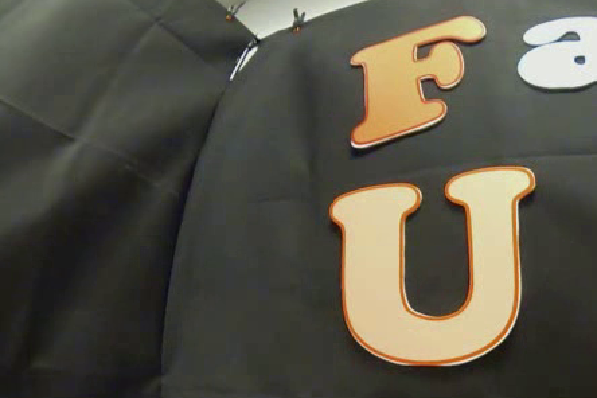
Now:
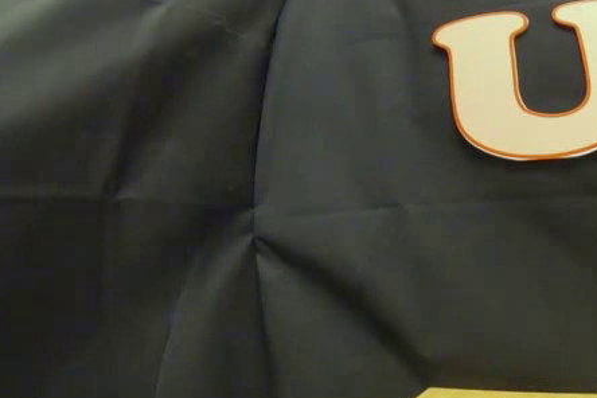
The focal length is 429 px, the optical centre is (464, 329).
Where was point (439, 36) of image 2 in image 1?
[335, 210]
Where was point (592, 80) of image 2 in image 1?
[475, 276]
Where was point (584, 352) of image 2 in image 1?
out of view
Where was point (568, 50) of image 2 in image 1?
[456, 236]
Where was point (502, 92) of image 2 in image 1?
[388, 285]
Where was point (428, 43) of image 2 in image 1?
[326, 215]
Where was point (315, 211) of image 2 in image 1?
[214, 388]
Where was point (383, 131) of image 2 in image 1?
[277, 315]
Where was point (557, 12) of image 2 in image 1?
[450, 186]
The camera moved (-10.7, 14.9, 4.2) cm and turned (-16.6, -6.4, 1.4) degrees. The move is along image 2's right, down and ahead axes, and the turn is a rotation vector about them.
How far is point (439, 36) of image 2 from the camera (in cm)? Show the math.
Same point in image 1: (335, 210)
Lens distortion: too large to triangulate
Depth by eye ≈ 55.3 cm
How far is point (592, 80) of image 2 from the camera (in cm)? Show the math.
Same point in image 1: (475, 276)
Lens distortion: too large to triangulate
Depth by eye ≈ 51.2 cm
